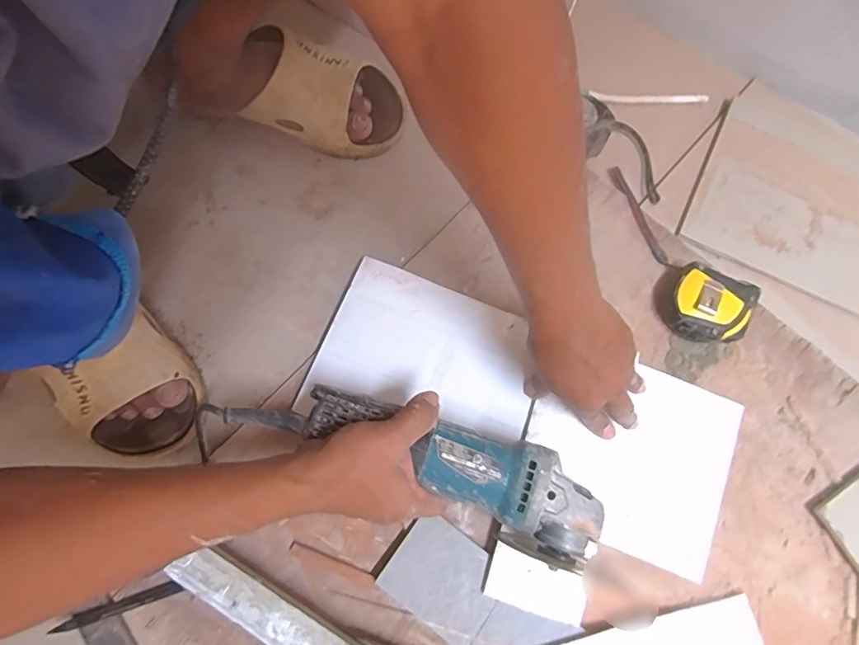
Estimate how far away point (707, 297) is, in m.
0.48
